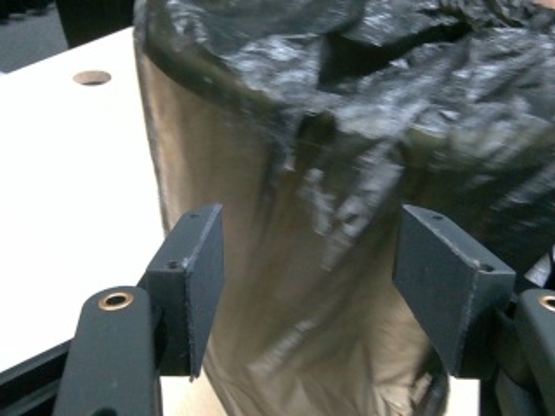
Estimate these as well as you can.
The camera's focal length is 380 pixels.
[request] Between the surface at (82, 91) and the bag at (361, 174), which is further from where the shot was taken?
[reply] surface at (82, 91)
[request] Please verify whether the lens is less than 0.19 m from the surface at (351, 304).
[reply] yep
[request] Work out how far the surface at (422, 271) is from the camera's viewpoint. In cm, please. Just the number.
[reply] 8.7
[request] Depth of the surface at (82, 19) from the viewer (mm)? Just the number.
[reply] 1474
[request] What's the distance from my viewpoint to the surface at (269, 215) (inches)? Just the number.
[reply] 5.5
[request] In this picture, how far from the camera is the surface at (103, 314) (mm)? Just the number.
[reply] 61
